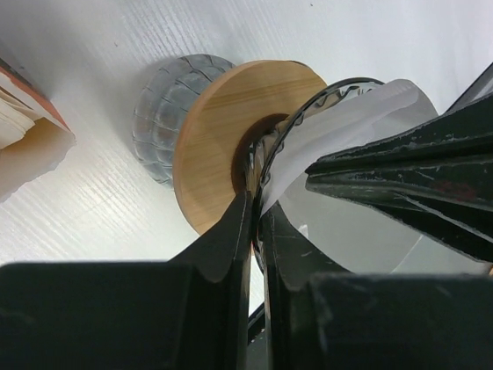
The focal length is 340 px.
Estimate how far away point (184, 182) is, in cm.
17.8
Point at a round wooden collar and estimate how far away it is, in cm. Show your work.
Position in the image: (256, 90)
Opposite edges: (176, 198), (286, 61)
Span in the image = sqrt((286 - 176)^2 + (198 - 61)^2) = 176 px
Physical span: about 9.5 cm
Distance from the camera = focal length * physical span / span in the image = 340 * 9.5 / 176 = 18.4 cm
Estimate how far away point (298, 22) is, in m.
0.323
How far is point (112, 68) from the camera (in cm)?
24.3
